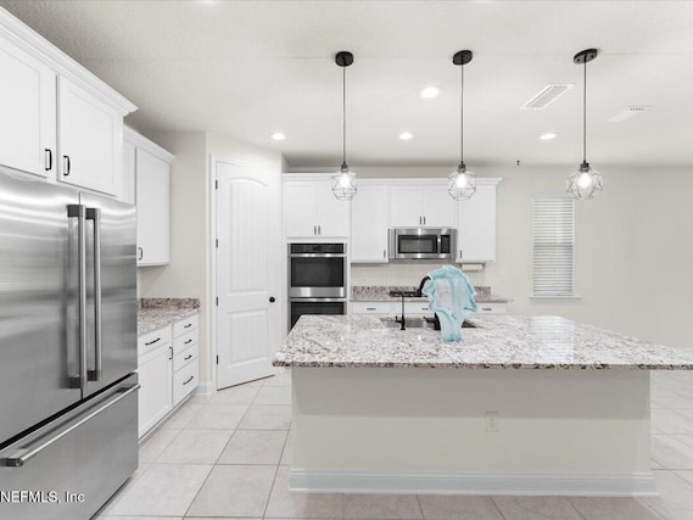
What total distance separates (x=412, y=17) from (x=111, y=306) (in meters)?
2.19

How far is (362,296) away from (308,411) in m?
2.98

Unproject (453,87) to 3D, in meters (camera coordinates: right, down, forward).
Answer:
(0.79, -1.27, 2.92)

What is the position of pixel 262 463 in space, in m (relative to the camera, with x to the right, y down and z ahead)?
(-0.56, 1.35, 2.61)

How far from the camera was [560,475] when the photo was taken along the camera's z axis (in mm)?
2270

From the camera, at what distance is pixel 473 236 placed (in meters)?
5.01

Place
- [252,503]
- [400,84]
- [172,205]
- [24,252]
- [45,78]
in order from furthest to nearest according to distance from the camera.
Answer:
[172,205] → [400,84] → [252,503] → [45,78] → [24,252]

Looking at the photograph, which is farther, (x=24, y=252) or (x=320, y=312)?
(x=320, y=312)

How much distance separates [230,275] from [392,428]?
2.43m

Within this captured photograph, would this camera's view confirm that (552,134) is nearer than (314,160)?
Yes

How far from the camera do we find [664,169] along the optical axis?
212 inches

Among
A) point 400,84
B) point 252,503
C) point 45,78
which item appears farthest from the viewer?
point 400,84

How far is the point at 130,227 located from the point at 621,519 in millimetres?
3079

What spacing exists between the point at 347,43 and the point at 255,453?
8.95 feet

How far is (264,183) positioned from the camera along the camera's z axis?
4.43 m

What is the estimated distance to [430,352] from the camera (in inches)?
82.1

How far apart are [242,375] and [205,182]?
6.72ft

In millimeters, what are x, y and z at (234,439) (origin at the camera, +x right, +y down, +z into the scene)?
(-846, 1350, 2956)

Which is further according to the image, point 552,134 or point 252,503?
point 552,134

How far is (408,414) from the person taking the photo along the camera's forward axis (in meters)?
2.28

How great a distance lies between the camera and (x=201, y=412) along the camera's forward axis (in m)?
3.47

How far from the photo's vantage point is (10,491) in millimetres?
1453

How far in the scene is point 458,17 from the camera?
2.07m
